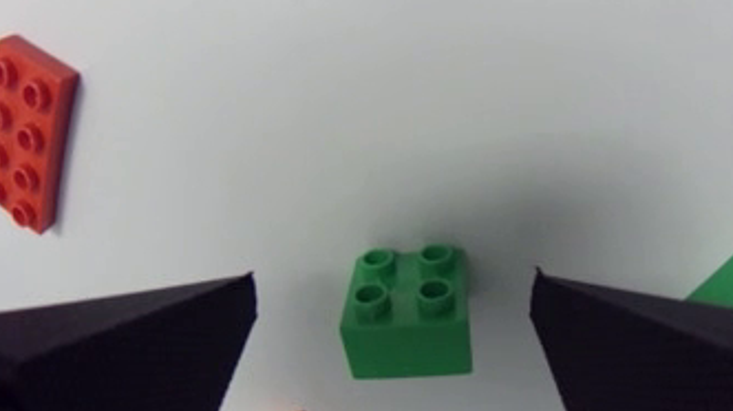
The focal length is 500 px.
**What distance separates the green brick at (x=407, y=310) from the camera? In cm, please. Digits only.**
12.0

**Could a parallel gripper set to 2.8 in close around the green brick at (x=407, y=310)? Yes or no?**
yes

